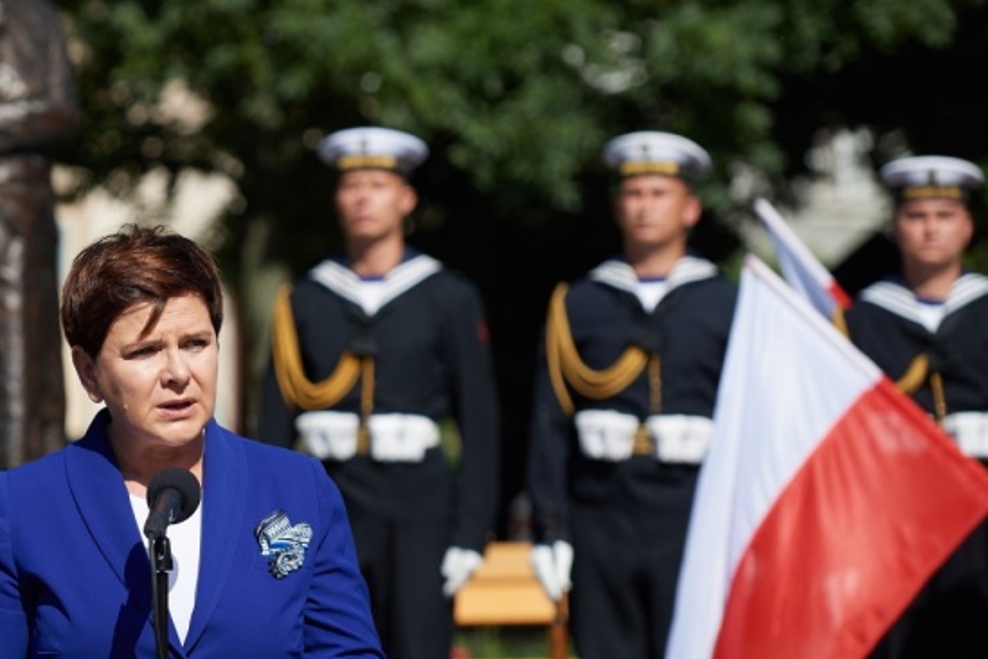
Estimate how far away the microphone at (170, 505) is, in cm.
860.9
